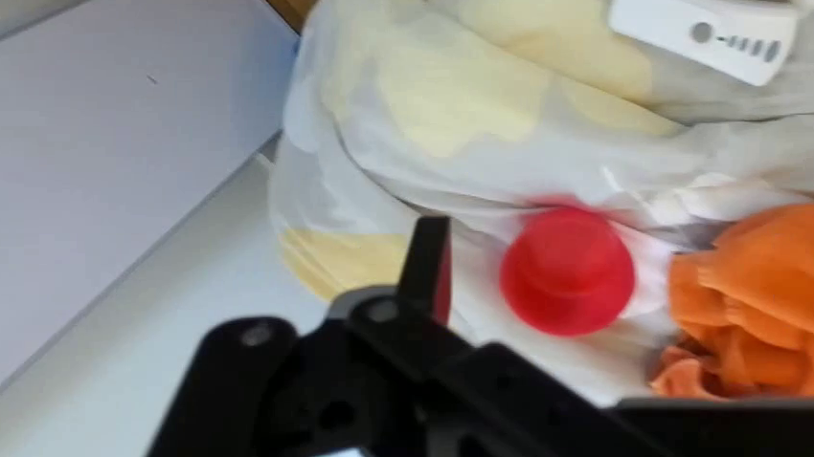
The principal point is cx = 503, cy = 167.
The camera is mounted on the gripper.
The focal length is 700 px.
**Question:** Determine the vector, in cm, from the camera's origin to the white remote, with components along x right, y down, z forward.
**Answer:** (16.0, -9.7, 50.6)

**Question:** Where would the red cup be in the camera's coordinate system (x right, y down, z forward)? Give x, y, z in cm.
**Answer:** (6.0, 9.3, 64.2)

